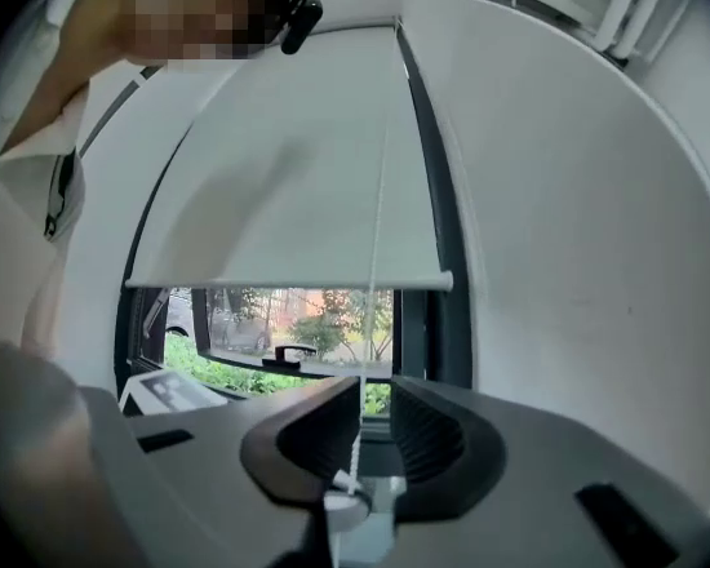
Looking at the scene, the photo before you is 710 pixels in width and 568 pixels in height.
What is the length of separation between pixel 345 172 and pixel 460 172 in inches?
7.08

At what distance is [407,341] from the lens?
25.2cm

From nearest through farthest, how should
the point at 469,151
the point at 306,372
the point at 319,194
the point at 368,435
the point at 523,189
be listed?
the point at 523,189 < the point at 469,151 < the point at 368,435 < the point at 319,194 < the point at 306,372

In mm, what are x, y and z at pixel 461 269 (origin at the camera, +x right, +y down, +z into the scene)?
(134, -19, 223)

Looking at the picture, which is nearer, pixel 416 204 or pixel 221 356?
pixel 416 204

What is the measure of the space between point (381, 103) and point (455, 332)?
1.527 feet

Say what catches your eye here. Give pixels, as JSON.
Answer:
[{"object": "blind", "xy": [285, 174]}, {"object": "chain", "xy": [372, 276]}]

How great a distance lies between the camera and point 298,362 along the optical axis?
51.4 cm

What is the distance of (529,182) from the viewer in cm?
9.4

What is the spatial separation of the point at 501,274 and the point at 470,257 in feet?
0.232

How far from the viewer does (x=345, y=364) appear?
0.494 metres

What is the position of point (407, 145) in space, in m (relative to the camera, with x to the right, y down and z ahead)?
(0.088, -0.247, 0.292)

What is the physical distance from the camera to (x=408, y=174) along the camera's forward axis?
28.0 centimetres

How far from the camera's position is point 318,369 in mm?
501

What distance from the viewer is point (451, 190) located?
24.9 cm

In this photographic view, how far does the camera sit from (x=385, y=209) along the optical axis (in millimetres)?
274

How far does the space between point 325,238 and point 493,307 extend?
23.0cm

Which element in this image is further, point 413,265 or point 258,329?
point 258,329
